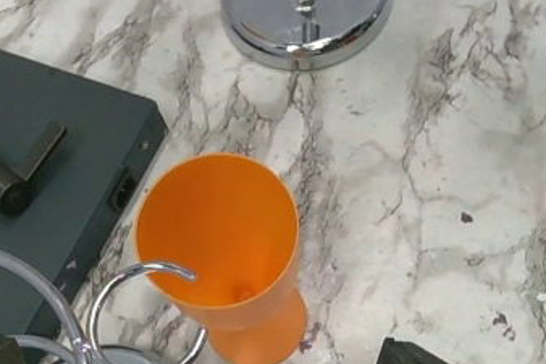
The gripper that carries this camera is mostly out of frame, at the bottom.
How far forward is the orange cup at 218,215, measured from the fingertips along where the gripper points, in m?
Still 0.183 meters.
